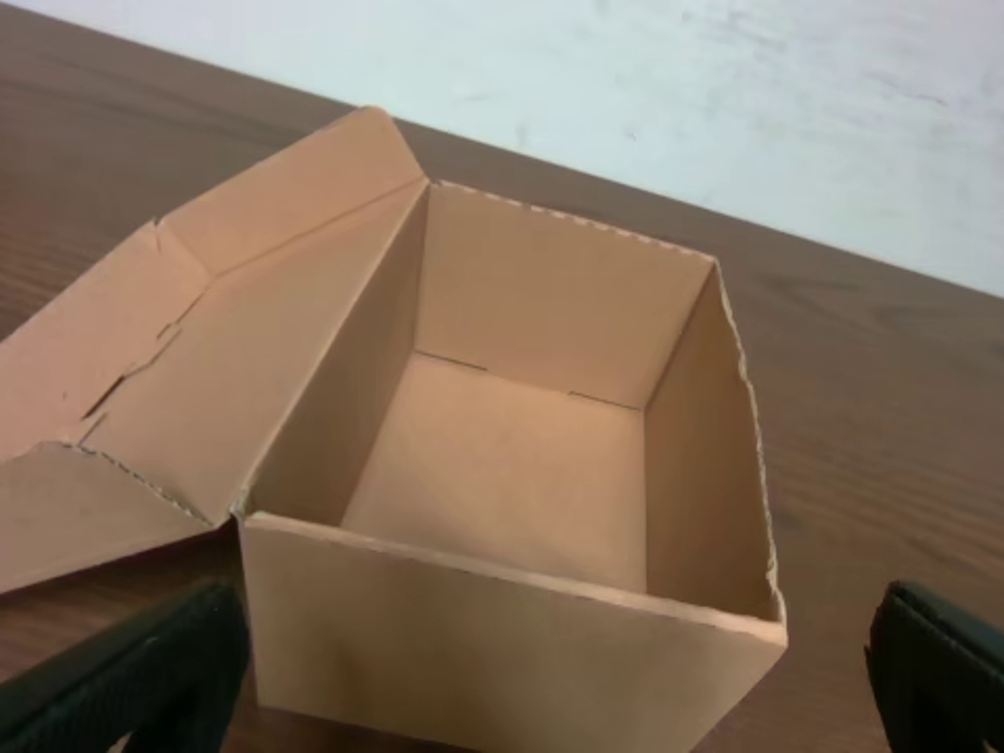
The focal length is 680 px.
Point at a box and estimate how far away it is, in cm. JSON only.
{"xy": [461, 450], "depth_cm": 31.8}
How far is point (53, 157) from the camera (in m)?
0.412
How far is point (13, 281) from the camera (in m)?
0.325
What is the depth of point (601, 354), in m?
0.349
